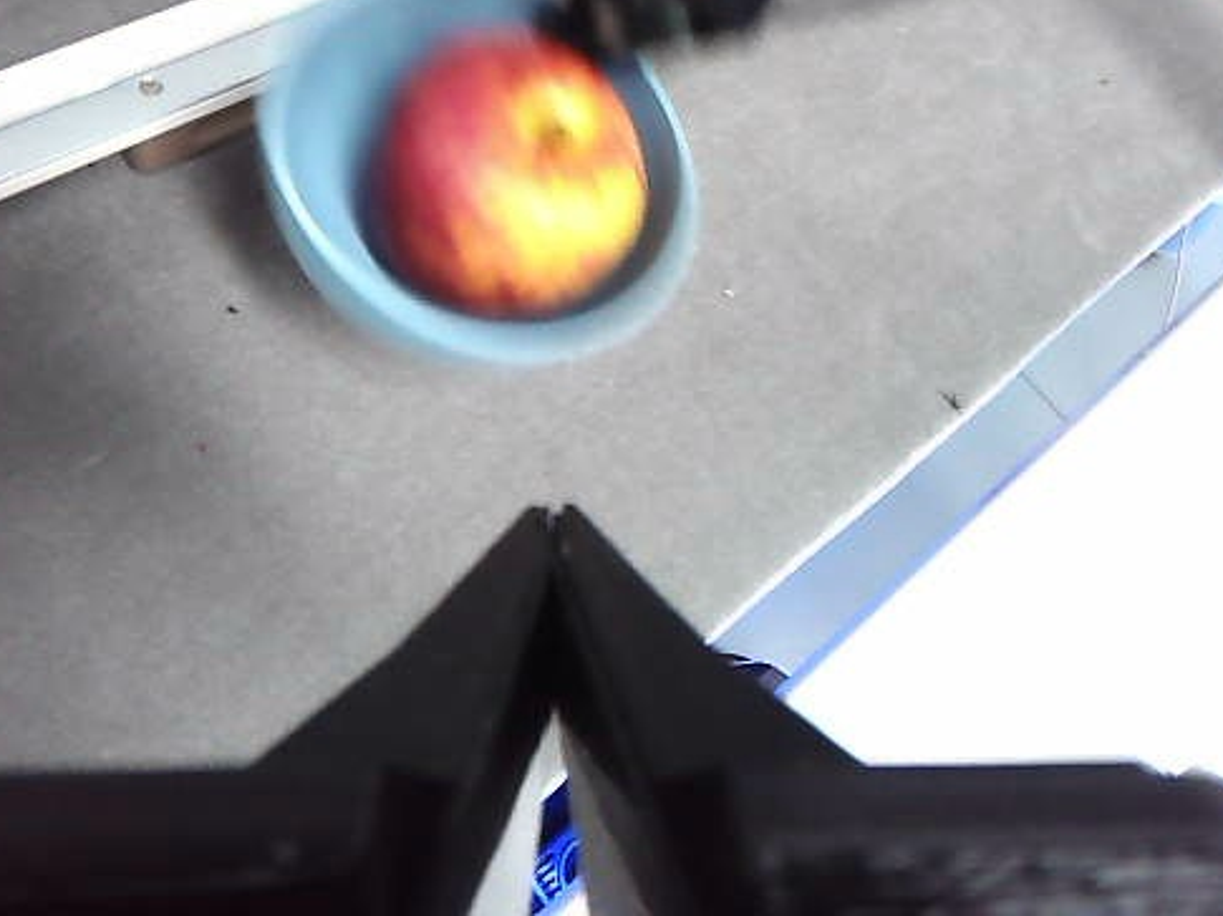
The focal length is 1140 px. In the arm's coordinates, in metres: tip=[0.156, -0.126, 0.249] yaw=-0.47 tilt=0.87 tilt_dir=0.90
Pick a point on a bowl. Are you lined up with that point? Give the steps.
Bowl: pixel (318, 210)
Going straight down, the gripper lands at: (361, 801)
Error right in the picture ~ -0.032 m
Error up in the picture ~ 0.142 m
Picture right, in the arm's axes = (cos(yaw), sin(yaw)) = (cos(-0.47), sin(-0.47)) = (0.892, -0.453)
Picture up, in the arm's axes = (-sin(yaw), cos(yaw)) = (0.453, 0.892)
Move = error right * picture right + error up * picture up = -0.032 * (0.892, -0.453) + 0.142 * (0.453, 0.892) = (0.036, 0.141) m
New position = tip + move = (0.156, -0.126) + (0.036, 0.141) = (0.192, 0.015) m
Distance to move = sqrt(0.036**2 + 0.141**2) = 0.146 m
Lined up (within 0.02 m)? 0.146 >= 0.02, so no
